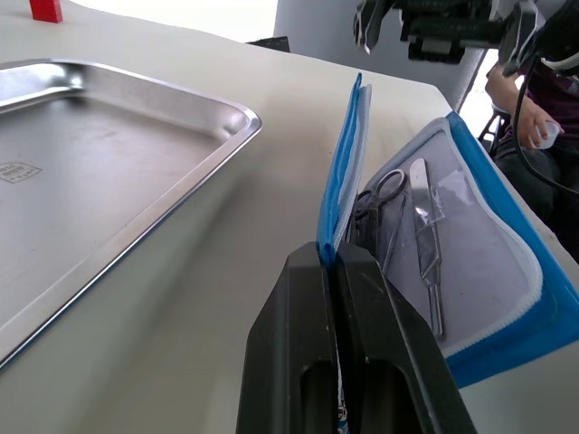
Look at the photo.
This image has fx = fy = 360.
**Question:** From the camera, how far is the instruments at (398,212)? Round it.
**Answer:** 0.17 m from the camera.

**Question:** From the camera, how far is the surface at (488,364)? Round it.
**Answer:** 0.10 m from the camera.

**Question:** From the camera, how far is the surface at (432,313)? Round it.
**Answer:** 0.11 m from the camera.

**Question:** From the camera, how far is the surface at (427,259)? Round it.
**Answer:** 0.13 m from the camera.

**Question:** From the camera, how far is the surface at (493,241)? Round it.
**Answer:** 0.11 m from the camera.

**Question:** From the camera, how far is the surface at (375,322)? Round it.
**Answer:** 0.06 m from the camera.

